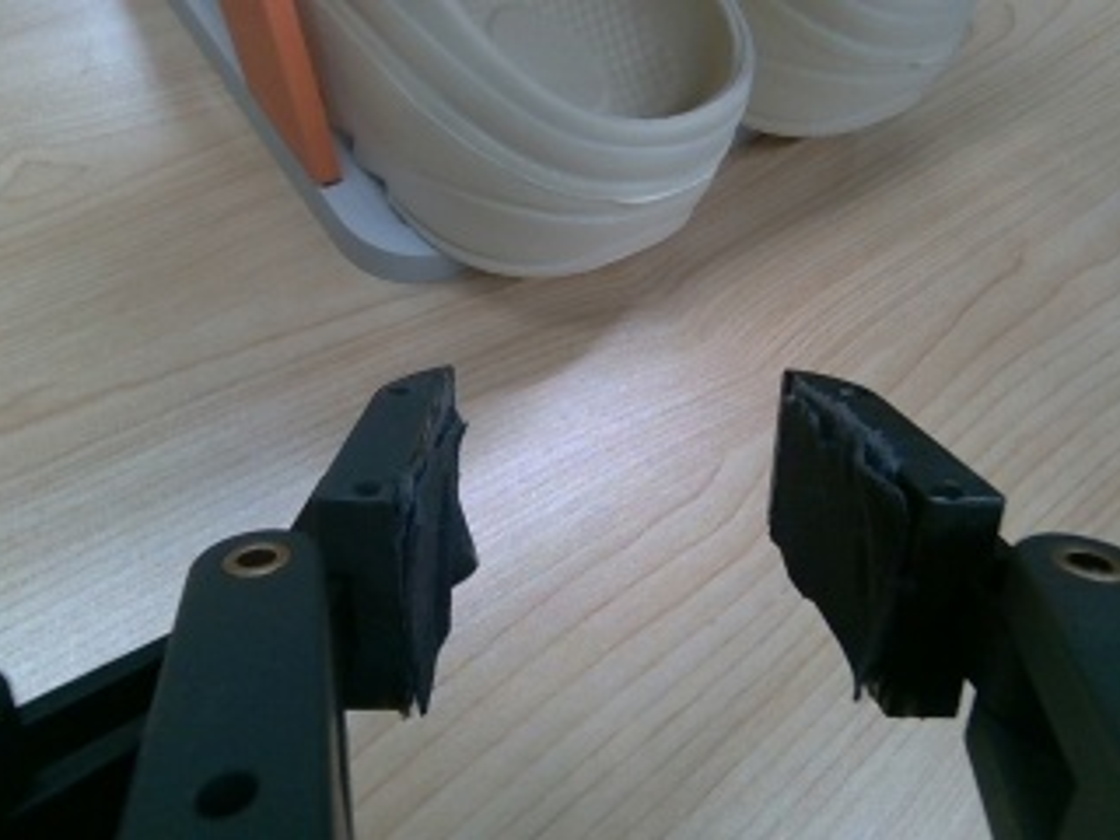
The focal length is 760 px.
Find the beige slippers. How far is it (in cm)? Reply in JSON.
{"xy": [554, 120], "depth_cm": 15.3}
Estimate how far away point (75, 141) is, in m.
0.194
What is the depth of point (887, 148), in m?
0.276
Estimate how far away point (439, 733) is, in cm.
15.8
